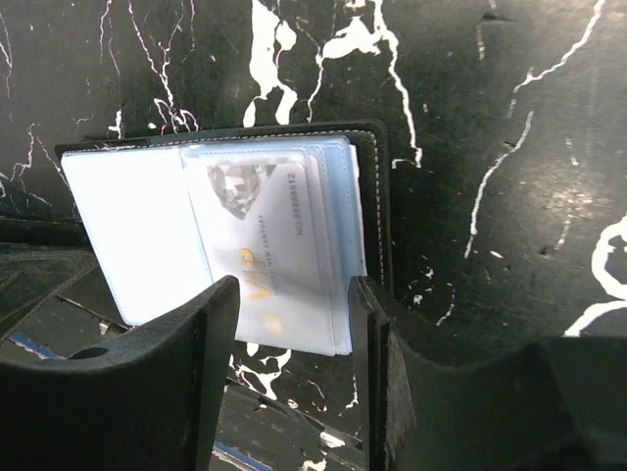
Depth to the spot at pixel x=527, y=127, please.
4.7 inches.
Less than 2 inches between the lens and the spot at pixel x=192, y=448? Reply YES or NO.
NO.
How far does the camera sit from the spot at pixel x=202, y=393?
3.8 inches.
